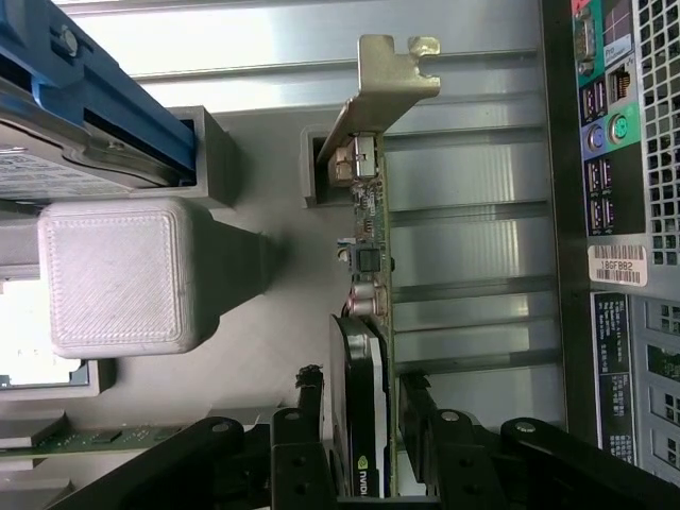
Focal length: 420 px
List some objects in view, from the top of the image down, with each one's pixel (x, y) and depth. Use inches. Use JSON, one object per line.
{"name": "green circuit board", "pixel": [371, 205], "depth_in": 5.5}
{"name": "white plastic box", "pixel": [139, 276], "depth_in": 2.8}
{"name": "green circuit board", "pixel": [133, 439], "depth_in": 7.8}

